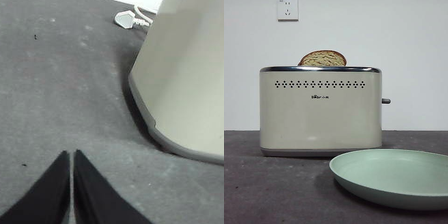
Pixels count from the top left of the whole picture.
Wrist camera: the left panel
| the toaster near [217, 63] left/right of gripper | right |
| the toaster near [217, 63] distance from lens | 26.2 cm |
